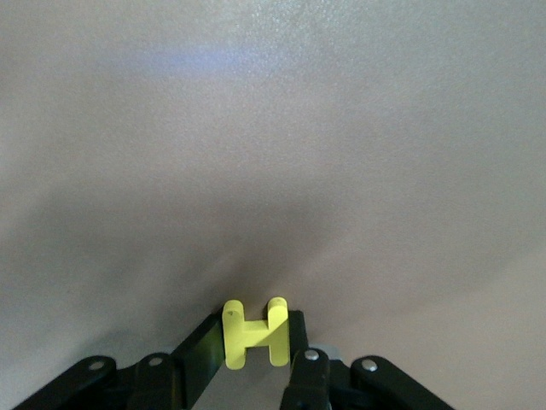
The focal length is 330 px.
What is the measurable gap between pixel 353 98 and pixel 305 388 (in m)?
0.107

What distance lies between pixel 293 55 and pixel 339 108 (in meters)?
0.028

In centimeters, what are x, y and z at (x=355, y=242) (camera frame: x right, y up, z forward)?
(3.7, -1.6, 15.2)

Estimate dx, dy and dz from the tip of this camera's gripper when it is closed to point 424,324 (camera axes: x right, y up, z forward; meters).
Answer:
(0.087, 0.000, 0.002)

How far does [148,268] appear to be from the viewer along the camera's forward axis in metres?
0.146

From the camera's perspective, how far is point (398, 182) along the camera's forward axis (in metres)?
0.146

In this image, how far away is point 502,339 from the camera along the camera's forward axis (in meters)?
0.173

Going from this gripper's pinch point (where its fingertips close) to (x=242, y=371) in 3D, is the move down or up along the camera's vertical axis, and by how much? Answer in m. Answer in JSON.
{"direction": "down", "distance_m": 0.023}

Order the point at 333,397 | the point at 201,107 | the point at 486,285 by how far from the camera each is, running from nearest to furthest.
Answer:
the point at 333,397, the point at 201,107, the point at 486,285

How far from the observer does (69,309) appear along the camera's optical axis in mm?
148

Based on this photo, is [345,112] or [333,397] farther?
[345,112]

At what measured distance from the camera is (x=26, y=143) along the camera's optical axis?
5.07 inches

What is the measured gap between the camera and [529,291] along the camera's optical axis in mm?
167

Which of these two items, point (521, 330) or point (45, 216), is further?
point (521, 330)

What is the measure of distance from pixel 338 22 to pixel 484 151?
0.085m

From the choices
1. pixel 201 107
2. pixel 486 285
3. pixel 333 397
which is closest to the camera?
pixel 333 397

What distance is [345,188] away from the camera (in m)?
0.145

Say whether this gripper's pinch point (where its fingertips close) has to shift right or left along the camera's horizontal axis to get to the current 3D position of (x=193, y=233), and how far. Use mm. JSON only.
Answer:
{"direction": "left", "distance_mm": 25}

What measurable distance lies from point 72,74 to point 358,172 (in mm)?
120

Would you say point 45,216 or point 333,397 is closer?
point 333,397

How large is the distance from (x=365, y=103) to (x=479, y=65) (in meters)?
0.051

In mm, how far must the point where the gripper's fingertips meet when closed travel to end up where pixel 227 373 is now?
27

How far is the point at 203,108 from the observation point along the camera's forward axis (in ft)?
0.430

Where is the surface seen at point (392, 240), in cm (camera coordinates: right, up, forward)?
(5.5, -1.6, 15.3)

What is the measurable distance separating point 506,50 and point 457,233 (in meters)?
0.080

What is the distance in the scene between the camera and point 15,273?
5.58 inches

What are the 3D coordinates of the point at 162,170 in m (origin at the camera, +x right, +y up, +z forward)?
(-0.046, 0.015, 0.136)
